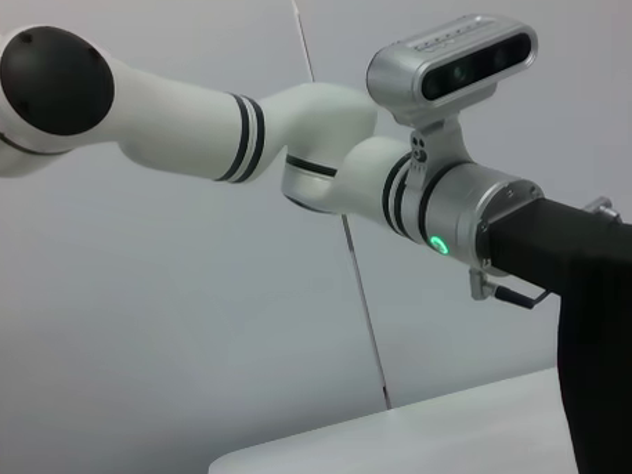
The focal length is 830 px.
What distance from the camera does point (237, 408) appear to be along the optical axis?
84.4 centimetres

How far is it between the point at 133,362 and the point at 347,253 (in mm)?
238

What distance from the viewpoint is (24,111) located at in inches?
16.42

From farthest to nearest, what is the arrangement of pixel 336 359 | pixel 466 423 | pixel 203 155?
1. pixel 336 359
2. pixel 466 423
3. pixel 203 155

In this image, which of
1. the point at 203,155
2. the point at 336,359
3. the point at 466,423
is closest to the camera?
the point at 203,155

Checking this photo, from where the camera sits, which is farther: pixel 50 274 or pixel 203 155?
pixel 50 274

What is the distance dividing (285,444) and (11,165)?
45.3 centimetres

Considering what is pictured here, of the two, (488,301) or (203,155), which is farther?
(488,301)

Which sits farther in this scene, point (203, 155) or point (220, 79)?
point (220, 79)

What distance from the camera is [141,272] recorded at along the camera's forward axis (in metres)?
0.83

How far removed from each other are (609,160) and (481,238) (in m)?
0.47

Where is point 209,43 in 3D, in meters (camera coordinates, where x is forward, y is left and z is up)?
(0.814, 0.102, 0.185)

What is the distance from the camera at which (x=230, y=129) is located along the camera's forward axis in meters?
0.50

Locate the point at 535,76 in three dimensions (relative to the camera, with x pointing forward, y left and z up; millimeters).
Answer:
(839, -220, 161)

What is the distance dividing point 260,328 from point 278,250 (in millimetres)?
80

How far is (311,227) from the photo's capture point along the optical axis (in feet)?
2.75

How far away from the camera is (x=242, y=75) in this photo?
32.27 inches

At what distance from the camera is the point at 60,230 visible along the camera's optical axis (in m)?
0.82

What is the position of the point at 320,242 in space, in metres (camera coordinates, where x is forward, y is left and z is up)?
(0.841, -0.004, -0.006)

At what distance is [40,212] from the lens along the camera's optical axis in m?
0.82

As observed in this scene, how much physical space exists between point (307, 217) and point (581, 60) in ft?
1.04

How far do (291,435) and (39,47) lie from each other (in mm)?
535

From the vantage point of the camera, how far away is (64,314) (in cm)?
82.5
